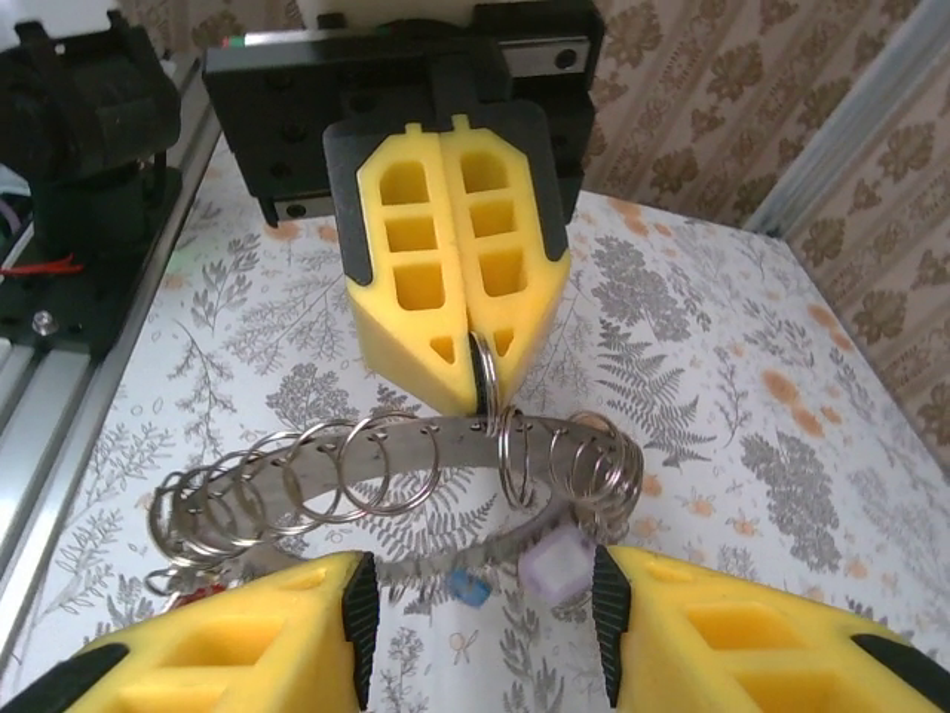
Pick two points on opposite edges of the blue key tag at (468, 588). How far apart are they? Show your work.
Physical size ≈ 2.5 cm
Edges: (449, 577), (486, 599)
Size in pixels = √((486 - 449)² + (599 - 577)²) = 43 px
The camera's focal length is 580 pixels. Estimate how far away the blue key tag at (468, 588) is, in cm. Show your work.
Distance from the camera = focal length · physical size / size in pixels = 580 · 2.5 / 43 = 33.7 cm
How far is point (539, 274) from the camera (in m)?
0.129
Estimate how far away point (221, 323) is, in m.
0.402
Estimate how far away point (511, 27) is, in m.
0.151
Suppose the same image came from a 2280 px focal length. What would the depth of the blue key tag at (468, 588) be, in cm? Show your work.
Distance from the camera = focal length · physical size / size in pixels = 2280 · 2.5 / 43 = 132.6 cm
